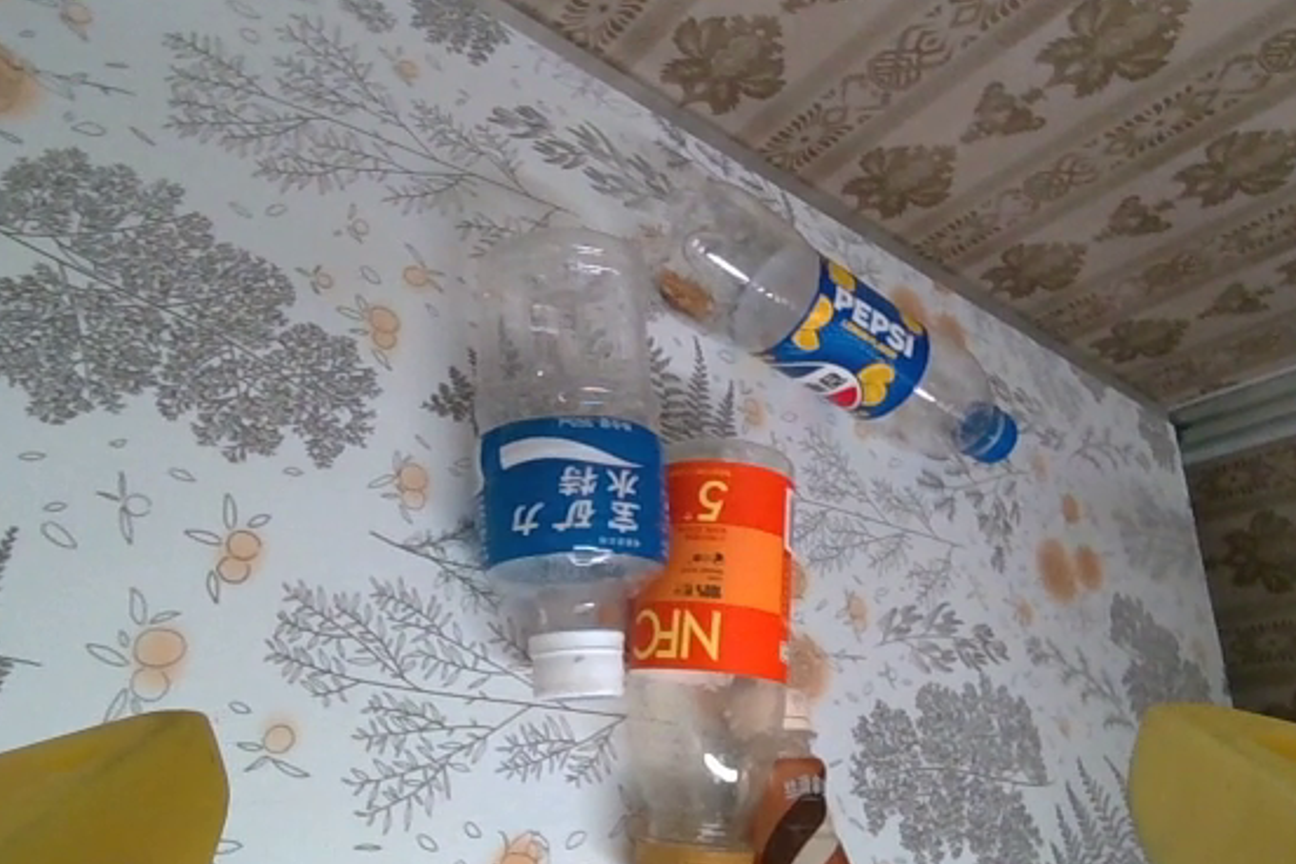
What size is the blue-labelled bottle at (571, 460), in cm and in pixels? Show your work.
Real size ≈ 16.5 cm
Edge pixels: (562, 228), (581, 695)
Apparent size = √((581 - 562)² + (695 - 228)²) = 467 px
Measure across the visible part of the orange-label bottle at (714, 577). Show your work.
Real size ≈ 7.4 cm
Edge pixels: (706, 670), (726, 462)
Apparent size = √((726 - 706)² + (670 - 462)²) = 209 px
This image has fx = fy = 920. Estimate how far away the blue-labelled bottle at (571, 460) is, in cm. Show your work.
Depth = focal length · real size / apparent size = 920 · 16.5 / 467 = 32.5 cm
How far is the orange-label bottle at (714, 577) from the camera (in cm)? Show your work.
Depth = focal length · real size / apparent size = 920 · 7.4 / 209 = 32.6 cm
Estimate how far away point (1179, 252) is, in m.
0.61
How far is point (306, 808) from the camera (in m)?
0.27
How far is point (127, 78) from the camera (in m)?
0.30
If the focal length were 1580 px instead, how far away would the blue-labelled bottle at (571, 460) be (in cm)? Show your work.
Depth = focal length · real size / apparent size = 1580 · 16.5 / 467 = 55.8 cm
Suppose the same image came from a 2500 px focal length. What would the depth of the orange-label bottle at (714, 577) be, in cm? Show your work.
Depth = focal length · real size / apparent size = 2500 · 7.4 / 209 = 88.5 cm
